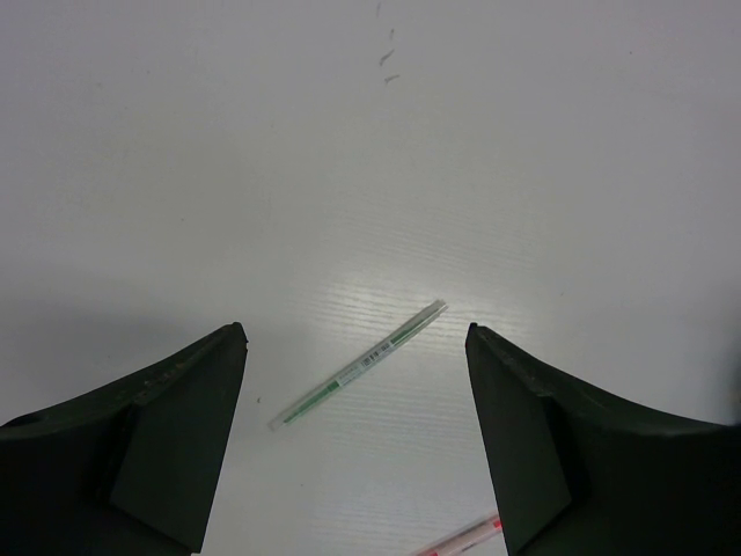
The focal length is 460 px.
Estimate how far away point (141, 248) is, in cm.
30.0
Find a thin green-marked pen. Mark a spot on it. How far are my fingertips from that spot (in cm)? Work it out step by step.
Where the fingertips would meet: at (354, 335), depth ≈ 14.9 cm
Thin green-marked pen: at (418, 323), depth ≈ 34.2 cm
Ahead = object depth − fingertip depth = 34.2 − 14.9 = 19.3 cm
Right of the fingertips ≈ 4.0 cm
Down from the fingertips ≈ 1.5 cm
Distance = √(ahead² + right² + down²) = √(19.3² + 4.0² + 1.5²) = 19.8 cm
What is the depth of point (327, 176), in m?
0.334
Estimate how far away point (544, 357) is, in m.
0.366
